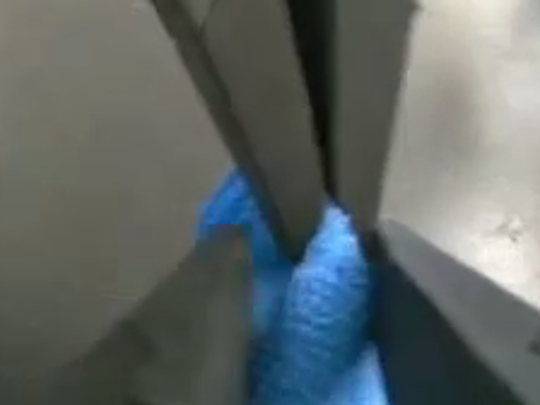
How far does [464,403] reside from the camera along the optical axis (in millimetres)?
75

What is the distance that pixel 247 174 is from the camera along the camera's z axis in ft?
0.33

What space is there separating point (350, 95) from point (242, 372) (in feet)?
0.12

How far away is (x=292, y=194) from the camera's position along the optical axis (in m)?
0.10

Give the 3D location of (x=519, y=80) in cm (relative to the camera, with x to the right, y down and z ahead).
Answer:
(11.2, -5.5, 35.2)

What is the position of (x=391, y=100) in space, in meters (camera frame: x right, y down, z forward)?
(0.016, -0.013, 0.102)

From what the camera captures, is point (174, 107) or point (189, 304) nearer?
point (189, 304)

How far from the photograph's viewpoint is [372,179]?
10.5 cm

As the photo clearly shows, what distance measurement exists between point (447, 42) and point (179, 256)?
18.1cm

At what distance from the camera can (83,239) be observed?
0.21 metres

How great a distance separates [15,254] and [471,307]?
0.14 m

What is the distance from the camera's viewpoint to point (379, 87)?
10.0cm

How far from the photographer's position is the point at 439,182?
0.946ft

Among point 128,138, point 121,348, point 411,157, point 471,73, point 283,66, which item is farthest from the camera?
point 471,73

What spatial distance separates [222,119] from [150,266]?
0.12 m

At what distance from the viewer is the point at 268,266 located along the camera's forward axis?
0.11 meters

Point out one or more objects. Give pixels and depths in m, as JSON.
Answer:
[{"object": "blue towel", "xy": [302, 295], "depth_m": 0.101}]

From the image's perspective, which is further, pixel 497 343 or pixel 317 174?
pixel 317 174
